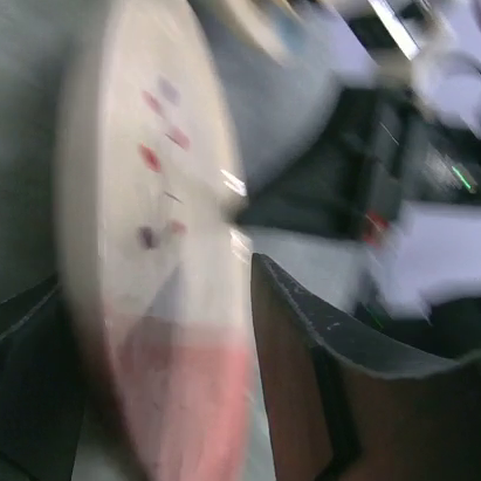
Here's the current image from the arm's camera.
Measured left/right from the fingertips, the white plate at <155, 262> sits 0.9 cm to the left.
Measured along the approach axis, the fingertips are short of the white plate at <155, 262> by 1.0 cm.
